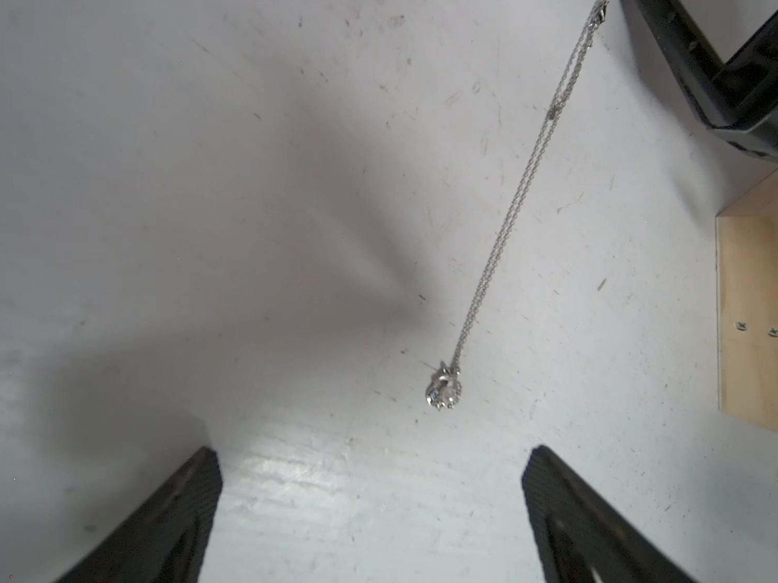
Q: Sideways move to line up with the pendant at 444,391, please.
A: My estimate is 2.9 centimetres to the right.
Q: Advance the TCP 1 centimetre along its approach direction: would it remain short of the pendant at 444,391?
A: Yes
